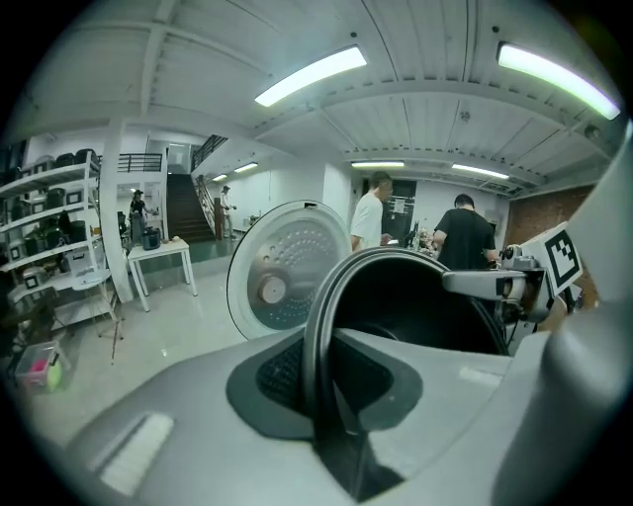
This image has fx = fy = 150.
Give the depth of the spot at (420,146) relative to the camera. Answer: 2.34m
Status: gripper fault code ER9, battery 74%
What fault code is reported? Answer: ER9
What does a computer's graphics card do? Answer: It processes and renders images for display on a screen.
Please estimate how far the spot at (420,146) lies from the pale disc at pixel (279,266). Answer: 3.81m
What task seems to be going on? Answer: Handling an open cooker
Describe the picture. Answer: A fisheye view of a bright workshop shows an open dark pot with a round lid beside it, people in the background, and shelves of appliances on the left.
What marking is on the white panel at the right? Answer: It has a black-and-white square marker pattern, like a fiducial tag.
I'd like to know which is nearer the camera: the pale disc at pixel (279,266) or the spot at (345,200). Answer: the pale disc at pixel (279,266)
